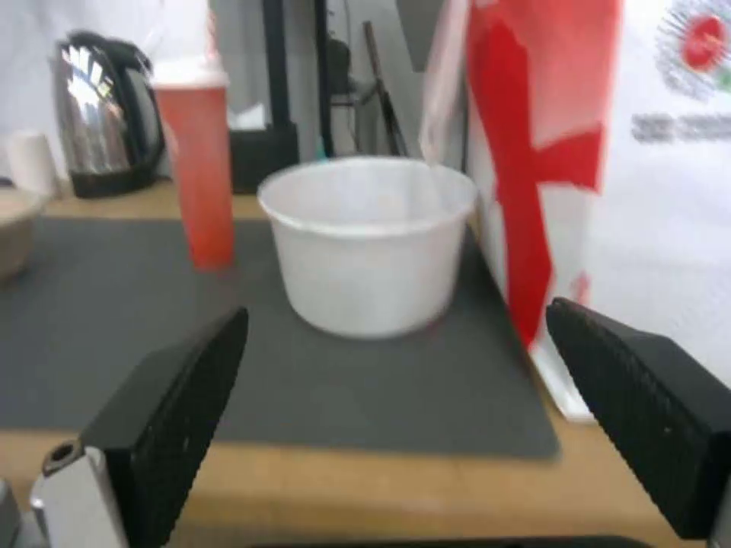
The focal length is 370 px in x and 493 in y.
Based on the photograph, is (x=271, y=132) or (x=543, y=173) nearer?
(x=543, y=173)

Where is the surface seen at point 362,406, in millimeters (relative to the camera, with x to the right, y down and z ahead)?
(-4, 76, 289)

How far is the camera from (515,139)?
279 mm

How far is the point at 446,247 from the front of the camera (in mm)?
347

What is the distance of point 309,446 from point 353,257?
0.121 meters

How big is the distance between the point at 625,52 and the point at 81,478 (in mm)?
278

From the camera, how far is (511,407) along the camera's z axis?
0.945ft

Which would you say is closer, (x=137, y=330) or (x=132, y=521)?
(x=132, y=521)

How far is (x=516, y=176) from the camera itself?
28.6 cm

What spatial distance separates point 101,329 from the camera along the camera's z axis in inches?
14.33

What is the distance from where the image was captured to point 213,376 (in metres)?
0.098

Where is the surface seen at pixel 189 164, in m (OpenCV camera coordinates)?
(-0.211, -0.102, 0.436)

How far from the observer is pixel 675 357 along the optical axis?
8.6 cm

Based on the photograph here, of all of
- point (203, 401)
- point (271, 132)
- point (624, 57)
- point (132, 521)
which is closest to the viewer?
point (132, 521)

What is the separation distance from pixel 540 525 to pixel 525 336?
0.122 metres

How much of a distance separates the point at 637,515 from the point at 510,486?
74 mm

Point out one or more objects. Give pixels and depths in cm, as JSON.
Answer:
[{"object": "red cup", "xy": [197, 169], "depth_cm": 44.1}, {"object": "white round bowl", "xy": [368, 245], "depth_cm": 31.0}, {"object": "takeout bag", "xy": [601, 175], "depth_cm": 22.9}]

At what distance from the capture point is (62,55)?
2.303ft
